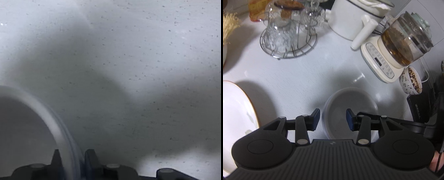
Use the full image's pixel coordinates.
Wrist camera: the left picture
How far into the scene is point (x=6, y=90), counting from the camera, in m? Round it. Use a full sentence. From the viewpoint of this photo, point (x=6, y=90) is 0.14 metres away.
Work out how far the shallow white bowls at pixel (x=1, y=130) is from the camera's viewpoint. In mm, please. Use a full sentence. In this image, the depth of the shallow white bowls at pixel (x=1, y=130) is roughly 162 millimetres.
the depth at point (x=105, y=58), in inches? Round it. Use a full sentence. The distance from the camera to point (x=105, y=58) is 8 inches.
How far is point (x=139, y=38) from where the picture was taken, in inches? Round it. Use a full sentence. Point (x=139, y=38) has a depth from the camera of 8 inches.
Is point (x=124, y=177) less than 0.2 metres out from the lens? Yes
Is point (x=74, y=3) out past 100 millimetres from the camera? Yes
